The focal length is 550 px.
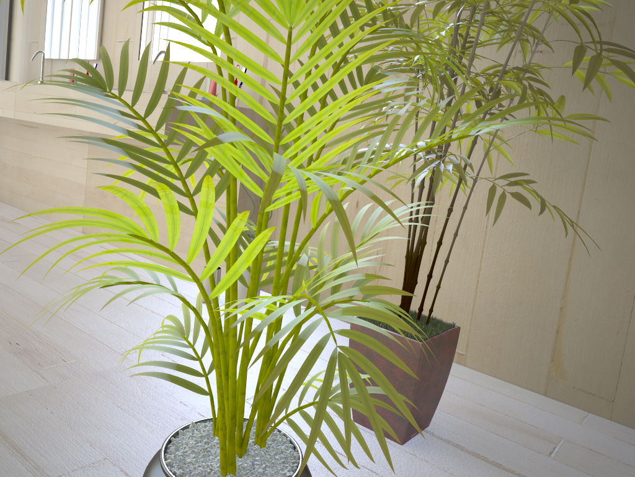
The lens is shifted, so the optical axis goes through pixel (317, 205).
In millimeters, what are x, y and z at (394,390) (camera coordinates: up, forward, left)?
(-192, 568, -80)

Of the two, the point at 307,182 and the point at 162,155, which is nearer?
the point at 307,182

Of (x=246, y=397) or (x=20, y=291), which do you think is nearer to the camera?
(x=246, y=397)

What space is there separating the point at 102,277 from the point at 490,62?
1404 mm

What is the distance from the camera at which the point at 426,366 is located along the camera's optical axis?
4.11ft

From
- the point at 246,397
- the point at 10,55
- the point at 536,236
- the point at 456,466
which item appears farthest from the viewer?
the point at 10,55

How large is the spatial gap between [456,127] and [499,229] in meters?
0.59

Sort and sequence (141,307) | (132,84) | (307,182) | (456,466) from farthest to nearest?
1. (132,84)
2. (141,307)
3. (456,466)
4. (307,182)

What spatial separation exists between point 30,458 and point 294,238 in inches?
28.8

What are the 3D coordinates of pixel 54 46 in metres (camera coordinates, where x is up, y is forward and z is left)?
(1.00, 3.46, 1.65)

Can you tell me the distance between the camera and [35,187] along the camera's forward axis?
11.2ft

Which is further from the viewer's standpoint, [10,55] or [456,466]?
[10,55]

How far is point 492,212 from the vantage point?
5.82 feet

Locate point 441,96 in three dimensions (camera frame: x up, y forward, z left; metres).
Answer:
(0.23, 1.14, -0.26)

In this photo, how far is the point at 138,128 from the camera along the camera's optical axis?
79 centimetres

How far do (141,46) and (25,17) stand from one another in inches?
55.2

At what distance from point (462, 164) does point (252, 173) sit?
3.01ft

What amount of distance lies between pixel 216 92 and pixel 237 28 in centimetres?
210

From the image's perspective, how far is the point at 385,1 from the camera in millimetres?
1261

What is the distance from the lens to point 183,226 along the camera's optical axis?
8.29ft

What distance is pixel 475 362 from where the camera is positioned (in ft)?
5.96

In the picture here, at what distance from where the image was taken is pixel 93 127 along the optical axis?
225 centimetres

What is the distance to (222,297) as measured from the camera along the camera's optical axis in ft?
7.38
